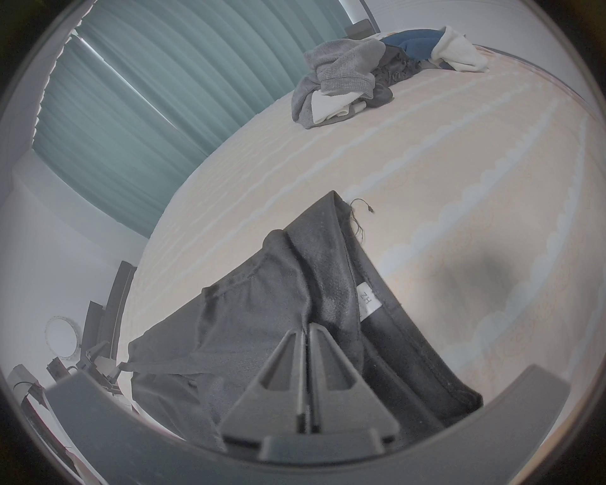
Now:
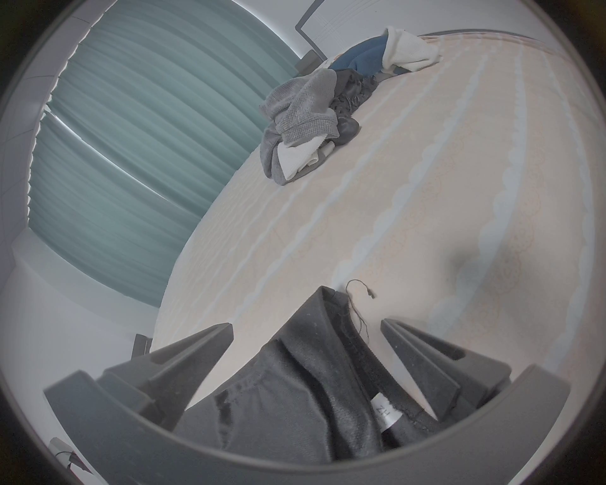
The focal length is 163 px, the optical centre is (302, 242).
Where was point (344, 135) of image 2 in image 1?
[377, 99]
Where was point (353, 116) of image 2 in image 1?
[390, 87]
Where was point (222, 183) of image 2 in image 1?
[240, 124]
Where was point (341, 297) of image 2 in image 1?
[346, 206]
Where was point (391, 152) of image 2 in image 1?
[413, 122]
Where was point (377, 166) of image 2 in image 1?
[398, 128]
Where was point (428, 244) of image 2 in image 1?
[423, 185]
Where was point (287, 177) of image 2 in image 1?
[315, 121]
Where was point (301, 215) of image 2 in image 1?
[321, 152]
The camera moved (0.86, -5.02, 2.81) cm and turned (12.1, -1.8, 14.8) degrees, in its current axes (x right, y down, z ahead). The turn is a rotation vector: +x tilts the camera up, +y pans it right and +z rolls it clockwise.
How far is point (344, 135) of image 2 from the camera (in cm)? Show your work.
In image 1: (377, 99)
Lens distortion: too large to triangulate
Depth by eye ≈ 21.8 cm
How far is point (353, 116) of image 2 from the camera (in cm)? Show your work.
In image 1: (390, 87)
Lens distortion: too large to triangulate
Depth by eye ≈ 26.5 cm
